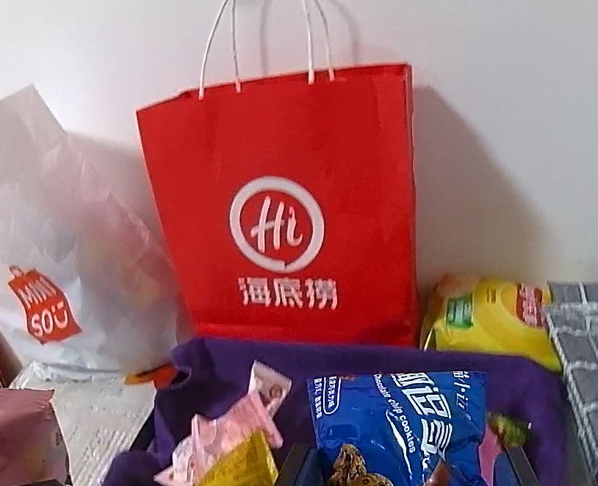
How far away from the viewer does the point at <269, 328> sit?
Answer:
approximately 16.9 in
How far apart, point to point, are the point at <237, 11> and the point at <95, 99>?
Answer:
approximately 7.8 in
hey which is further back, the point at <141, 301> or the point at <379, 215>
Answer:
the point at <141, 301>
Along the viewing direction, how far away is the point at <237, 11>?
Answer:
approximately 16.1 in
